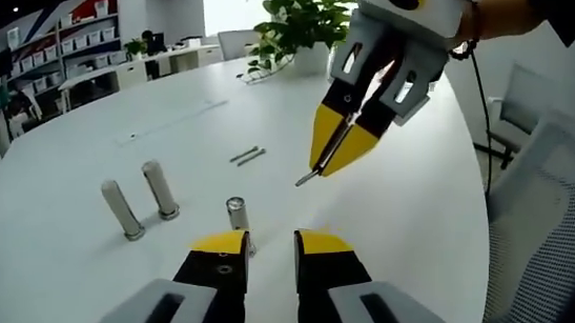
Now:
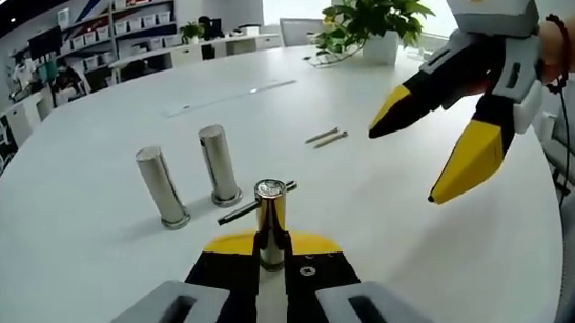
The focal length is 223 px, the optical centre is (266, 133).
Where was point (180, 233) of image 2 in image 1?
[139, 242]
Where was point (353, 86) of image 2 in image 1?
[280, 101]
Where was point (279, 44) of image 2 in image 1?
[219, 57]
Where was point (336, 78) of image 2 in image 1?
[267, 92]
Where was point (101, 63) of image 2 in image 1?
[50, 85]
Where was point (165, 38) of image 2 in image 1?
[110, 55]
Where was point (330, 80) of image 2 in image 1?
[261, 95]
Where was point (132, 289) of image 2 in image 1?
[113, 287]
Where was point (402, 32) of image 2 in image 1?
[329, 42]
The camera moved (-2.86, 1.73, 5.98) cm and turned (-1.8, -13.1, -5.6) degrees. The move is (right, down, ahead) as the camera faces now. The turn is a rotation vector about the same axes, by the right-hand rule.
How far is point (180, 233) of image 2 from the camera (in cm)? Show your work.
In image 1: (139, 242)
Lens distortion: too large to triangulate
Estimated depth ≈ 14.9 cm
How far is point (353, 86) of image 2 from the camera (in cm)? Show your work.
In image 1: (280, 101)
Lens distortion: too large to triangulate
Estimated depth ≈ 45.3 cm
